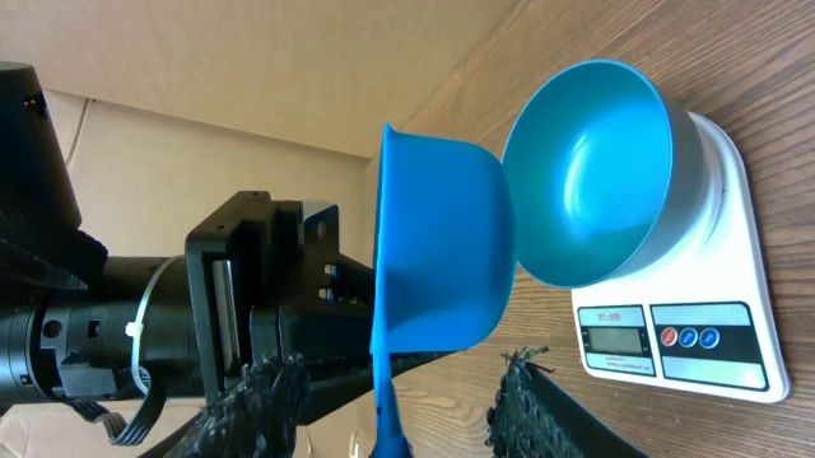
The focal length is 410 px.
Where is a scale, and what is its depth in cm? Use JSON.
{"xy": [675, 322], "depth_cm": 30.2}
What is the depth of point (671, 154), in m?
0.229
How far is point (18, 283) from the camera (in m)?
0.141
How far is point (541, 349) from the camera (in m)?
0.451
